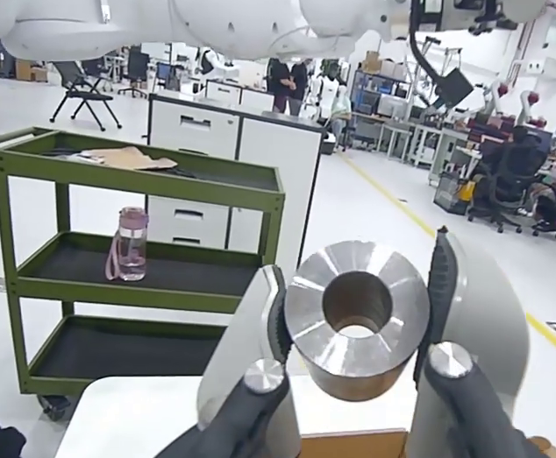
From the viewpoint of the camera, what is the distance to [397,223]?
3524 millimetres

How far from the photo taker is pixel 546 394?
1.495m

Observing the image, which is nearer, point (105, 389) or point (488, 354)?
point (488, 354)

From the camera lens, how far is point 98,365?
1.421m

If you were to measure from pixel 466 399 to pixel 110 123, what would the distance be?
5.190m

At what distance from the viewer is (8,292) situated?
1.184m

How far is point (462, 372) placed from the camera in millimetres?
78

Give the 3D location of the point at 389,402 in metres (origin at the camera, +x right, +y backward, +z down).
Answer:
(0.171, -0.636, 0.280)

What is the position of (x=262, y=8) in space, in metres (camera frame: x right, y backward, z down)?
(-0.017, -0.495, -0.243)

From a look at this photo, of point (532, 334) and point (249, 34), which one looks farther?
point (532, 334)

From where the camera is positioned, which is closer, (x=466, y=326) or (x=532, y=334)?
(x=466, y=326)

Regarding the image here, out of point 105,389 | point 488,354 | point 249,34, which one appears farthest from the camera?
point 105,389

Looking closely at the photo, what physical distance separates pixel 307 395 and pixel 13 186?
3050 mm

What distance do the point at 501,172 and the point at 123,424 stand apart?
149.70 inches

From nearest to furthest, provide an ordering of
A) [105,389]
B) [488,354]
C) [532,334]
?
[488,354] < [105,389] < [532,334]

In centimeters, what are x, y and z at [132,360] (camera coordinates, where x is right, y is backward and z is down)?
(-47.4, -145.6, 43.1)

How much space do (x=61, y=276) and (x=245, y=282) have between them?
19.30 inches

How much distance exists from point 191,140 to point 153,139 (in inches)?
5.63

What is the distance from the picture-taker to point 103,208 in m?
2.902

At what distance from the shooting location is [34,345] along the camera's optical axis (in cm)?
168.4

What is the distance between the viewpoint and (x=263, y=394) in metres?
0.084

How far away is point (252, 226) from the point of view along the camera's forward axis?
2.082 metres

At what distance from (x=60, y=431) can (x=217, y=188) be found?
3.040ft
